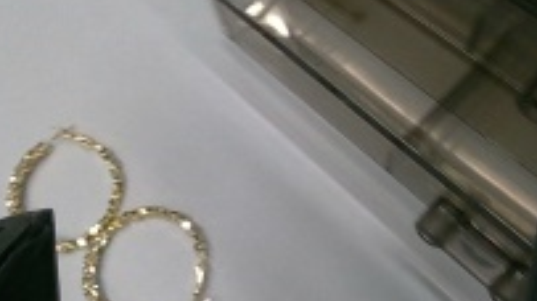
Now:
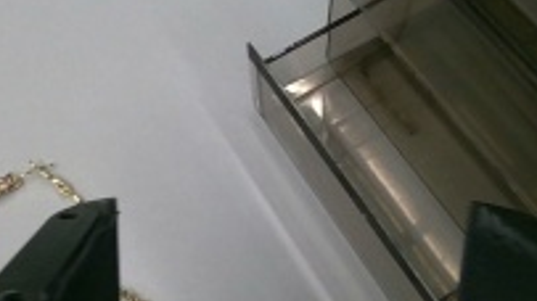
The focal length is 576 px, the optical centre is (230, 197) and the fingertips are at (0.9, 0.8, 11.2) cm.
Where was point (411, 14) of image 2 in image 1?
out of view
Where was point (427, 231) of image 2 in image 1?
[394, 100]
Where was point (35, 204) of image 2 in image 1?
[68, 161]
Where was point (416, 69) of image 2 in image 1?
out of view
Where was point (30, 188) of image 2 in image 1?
[60, 150]
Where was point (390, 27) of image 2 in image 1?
out of view
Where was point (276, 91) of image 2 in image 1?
[239, 15]
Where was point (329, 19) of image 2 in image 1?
out of view
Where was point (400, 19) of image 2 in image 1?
out of view
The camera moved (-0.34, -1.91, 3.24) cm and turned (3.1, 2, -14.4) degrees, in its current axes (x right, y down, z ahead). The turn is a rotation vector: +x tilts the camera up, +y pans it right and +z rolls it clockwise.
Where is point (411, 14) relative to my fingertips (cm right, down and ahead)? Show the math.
Same point in image 1: out of view, so can't triangulate
Depth ≈ 12.4 cm
Right of the camera = (x - centre x) × depth / focal length = (411 - 230) × 12.4 / 576 = 3.9 cm
Down from the camera = (y - centre y) × depth / focal length = (14 - 197) × 12.4 / 576 = -3.9 cm
From the fingertips = (right, down, depth) - fingertips = (3.9, -3.9, 12.4) - (0.9, 0.8, 11.2) = (3.0, -4.7, 1.2) cm
Between the fingers? no
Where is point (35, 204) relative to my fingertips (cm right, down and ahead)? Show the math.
Same point in image 1: (68, 161)
Lens distortion: small
Corrected for the turn = (68, 161) rotated by (-3.1, -2, 14.4) degrees = (57, 150)
Parallax in y = 150 - 204 = -54 px
Pixels from centre = 150 - 197 = -47 px
Depth = (focal length × move down - pixels from centre × move ahead) / parallax = (576 × (-1.91) - (-47) × 3.24) / (-54) = (-1100.16 - (-152.28)) / (-54) = -947.88 / (-54) = 17.6 cm
Right of the camera = (x - centre x) × depth / focal length = (35 - 230) × 17.6 / 576 = -6.0 cm
Down from the camera = (y - centre y) × depth / focal length = (204 - 197) × 17.6 / 576 = 0.2 cm
From the fingertips = (right, down, depth) - fingertips = (-6.0, 0.2, 17.6) - (0.9, 0.8, 11.2) = (-6.9, -0.6, 6.4) cm
Between the fingers? no
